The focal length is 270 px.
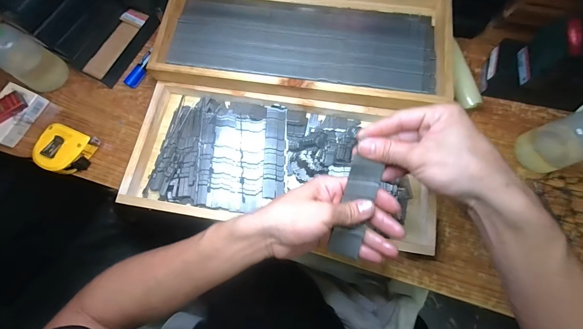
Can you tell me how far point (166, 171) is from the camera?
15.55 inches

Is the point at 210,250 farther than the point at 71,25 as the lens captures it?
No

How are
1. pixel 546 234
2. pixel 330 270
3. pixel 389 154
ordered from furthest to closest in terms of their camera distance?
pixel 330 270, pixel 389 154, pixel 546 234

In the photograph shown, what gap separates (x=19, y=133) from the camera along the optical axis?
1.392 feet

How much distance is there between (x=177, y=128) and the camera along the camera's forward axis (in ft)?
1.387

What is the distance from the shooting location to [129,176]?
38.2 cm

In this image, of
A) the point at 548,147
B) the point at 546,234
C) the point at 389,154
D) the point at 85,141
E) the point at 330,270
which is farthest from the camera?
the point at 330,270

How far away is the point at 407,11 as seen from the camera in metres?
0.438

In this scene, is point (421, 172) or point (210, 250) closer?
point (421, 172)

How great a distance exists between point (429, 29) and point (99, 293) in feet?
1.871

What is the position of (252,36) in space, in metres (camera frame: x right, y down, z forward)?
(-0.061, -0.202, 0.428)

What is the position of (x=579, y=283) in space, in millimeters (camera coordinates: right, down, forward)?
(212, 88, 199)

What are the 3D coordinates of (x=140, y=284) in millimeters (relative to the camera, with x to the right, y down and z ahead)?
(-160, 126, 287)

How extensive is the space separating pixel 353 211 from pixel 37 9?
50.6 cm

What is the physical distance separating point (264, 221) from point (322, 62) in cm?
26.7

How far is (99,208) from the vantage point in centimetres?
74.8

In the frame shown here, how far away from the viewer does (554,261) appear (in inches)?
7.96

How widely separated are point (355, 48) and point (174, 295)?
40.9 cm

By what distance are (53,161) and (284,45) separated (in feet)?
1.252

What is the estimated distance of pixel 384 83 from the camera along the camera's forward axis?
1.329 feet

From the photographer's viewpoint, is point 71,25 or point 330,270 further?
point 330,270

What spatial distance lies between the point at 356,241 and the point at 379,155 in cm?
10.0

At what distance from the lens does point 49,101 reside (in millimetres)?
448
